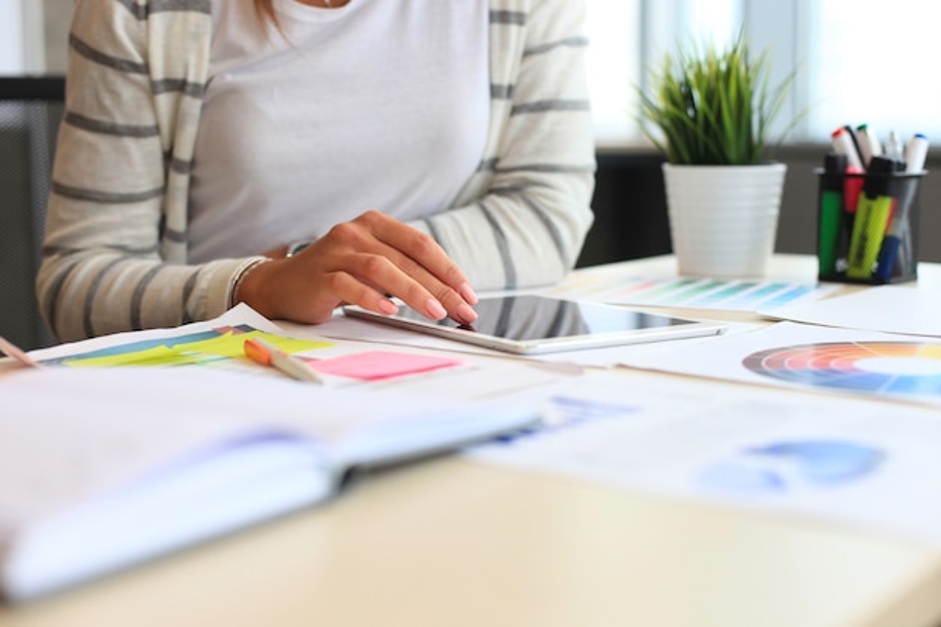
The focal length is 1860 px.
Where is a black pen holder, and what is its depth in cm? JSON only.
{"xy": [868, 227], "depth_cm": 149.1}
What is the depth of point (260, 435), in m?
0.860
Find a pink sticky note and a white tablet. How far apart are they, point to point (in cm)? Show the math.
Pink sticky note: pixel (381, 364), depth ≈ 110.6 cm
White tablet: pixel (547, 325), depth ≈ 121.3 cm
Difference across the image ≈ 10.6 cm
Depth difference = 121.3 - 110.6 = 10.7 cm
Straight-line distance = √(difference across the image² + depth difference²) = √(10.6² + 10.7²) = 15.1 cm
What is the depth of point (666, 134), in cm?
161.1
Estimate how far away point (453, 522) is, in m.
0.875
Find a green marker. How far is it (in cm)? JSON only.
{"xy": [830, 214], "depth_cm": 152.0}
